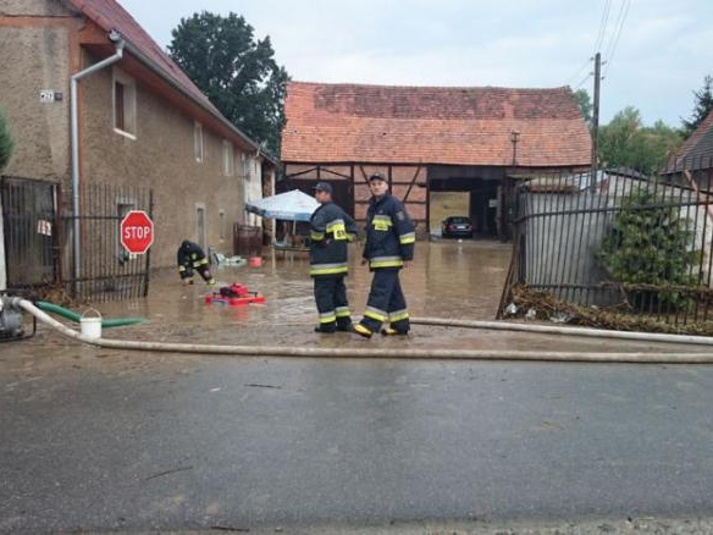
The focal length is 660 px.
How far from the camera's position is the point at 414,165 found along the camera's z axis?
30.9 m

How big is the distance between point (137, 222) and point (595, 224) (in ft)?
22.6

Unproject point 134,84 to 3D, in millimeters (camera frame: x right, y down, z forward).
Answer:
(-4459, -3686, 13566)

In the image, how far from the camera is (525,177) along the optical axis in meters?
8.77

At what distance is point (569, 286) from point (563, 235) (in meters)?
0.96

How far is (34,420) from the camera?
4429 millimetres

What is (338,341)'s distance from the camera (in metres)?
6.86

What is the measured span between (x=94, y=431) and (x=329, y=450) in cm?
151

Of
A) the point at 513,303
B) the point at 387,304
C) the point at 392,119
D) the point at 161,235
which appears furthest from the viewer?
the point at 392,119

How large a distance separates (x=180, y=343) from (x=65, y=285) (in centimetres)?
417

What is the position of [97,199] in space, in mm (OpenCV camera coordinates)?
(-4560, -1195, 11882)

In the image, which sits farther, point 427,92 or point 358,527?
point 427,92

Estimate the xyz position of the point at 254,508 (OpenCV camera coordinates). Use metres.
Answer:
(-0.48, 1.14, 3.15)

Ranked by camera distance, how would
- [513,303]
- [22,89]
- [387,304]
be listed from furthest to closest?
[22,89]
[513,303]
[387,304]

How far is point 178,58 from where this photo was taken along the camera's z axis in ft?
164

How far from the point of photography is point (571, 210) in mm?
8700

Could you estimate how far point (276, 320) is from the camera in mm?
8734

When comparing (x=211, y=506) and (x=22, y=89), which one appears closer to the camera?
(x=211, y=506)

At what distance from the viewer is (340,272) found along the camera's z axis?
7.14 meters

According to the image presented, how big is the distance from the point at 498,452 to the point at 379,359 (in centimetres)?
241

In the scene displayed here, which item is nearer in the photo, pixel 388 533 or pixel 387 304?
pixel 388 533

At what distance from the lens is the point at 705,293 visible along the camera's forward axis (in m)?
7.56

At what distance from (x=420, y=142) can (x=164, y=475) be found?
2941cm
